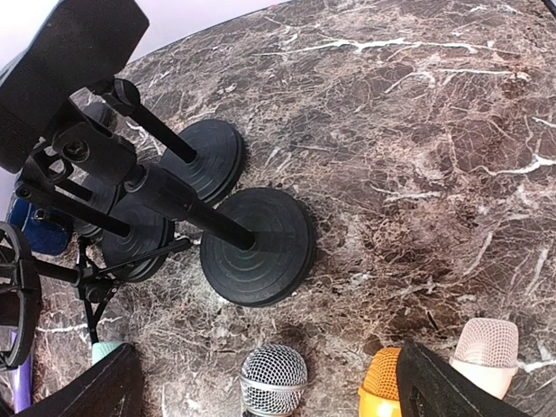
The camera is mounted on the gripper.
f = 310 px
[request] For the log: distance between the point at (374,239) and the point at (24,211)?
[A] 103.0 centimetres
[B] 49.3 centimetres
[reply] B
[request] Between the point at (332,156) and the point at (268,58), what's closest to the camera?
[A] the point at (268,58)
[B] the point at (332,156)
[reply] B
[request] How far apart, point to point, are the point at (511,95) and the point at (268,58)?
[A] 17.1 centimetres
[B] 29.1 centimetres
[C] 49.4 centimetres
[D] 10.0 centimetres
[reply] B
[request] distance from the point at (152,84) to the point at (130,31)?
[A] 80.7 centimetres
[B] 301.3 centimetres
[C] 41.8 centimetres
[D] 156.0 centimetres
[reply] C
[request] Which is farther away in this picture, the point at (511,95) or the point at (24,211)?
[A] the point at (511,95)
[B] the point at (24,211)
[reply] B
[request] Depth check: which is nearer the camera, the point at (152,84) or the point at (374,239)?
[A] the point at (374,239)
[B] the point at (152,84)
[reply] A
[request] The point at (130,31) is how far from the camera?
[A] 37.1 centimetres
[B] 8.9 centimetres
[C] 18.2 centimetres
[reply] B
